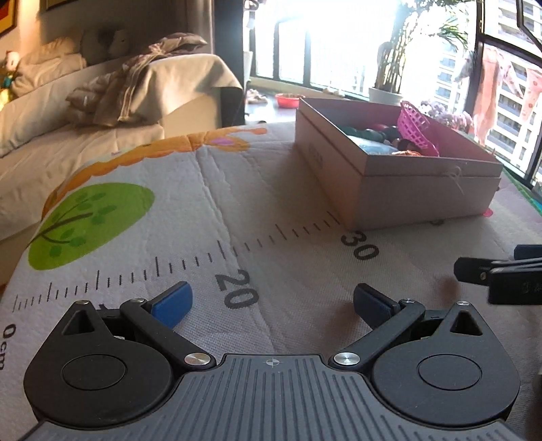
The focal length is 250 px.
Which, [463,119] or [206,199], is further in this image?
[463,119]

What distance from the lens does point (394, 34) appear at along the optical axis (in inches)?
52.77

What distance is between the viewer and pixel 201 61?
679 mm

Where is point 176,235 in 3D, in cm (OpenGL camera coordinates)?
(-7.5, -0.9, -19.2)

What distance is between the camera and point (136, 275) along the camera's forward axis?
0.512 ft

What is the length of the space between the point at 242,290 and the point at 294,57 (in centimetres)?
336.2

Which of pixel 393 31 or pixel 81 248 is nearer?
pixel 81 248

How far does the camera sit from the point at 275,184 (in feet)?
0.82

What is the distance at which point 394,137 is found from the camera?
0.927 feet

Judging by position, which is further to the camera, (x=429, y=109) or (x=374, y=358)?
(x=429, y=109)

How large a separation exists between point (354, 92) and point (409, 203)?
8.688 feet

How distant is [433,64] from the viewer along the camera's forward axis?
1.43 m

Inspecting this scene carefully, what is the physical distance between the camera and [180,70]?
65.5 centimetres

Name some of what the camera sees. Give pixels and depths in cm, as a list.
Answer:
- blanket (132, 87): 61.6 cm
- printed ruler mat (210, 210): 21.7 cm
- pale pink cardboard box (423, 189): 17.9 cm

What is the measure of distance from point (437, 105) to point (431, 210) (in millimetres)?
1689

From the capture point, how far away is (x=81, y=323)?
71 mm

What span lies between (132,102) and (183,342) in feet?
2.66

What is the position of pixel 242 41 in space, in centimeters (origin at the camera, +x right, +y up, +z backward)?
(-15.9, 98.9, -110.5)
